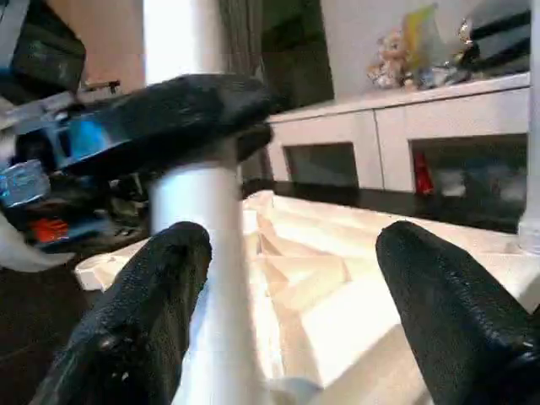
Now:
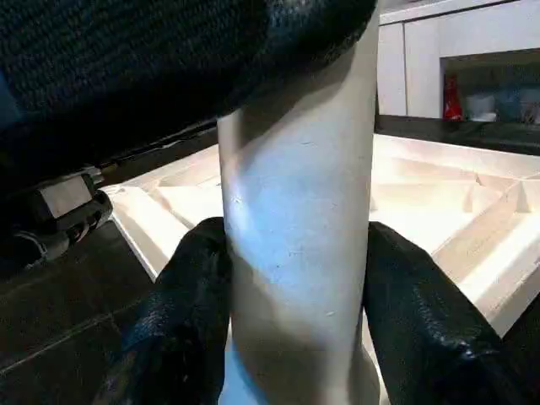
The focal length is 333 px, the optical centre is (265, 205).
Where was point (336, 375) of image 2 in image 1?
out of view
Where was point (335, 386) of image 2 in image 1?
out of view
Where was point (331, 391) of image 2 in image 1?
out of view
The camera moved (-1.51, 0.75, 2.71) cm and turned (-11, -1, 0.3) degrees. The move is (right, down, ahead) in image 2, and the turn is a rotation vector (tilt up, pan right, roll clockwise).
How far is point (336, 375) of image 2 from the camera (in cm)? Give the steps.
Same point in image 1: out of view, so can't triangulate
Estimated depth: about 9.2 cm
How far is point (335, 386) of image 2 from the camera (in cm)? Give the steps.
Same point in image 1: out of view, so can't triangulate
Estimated depth: about 9.3 cm
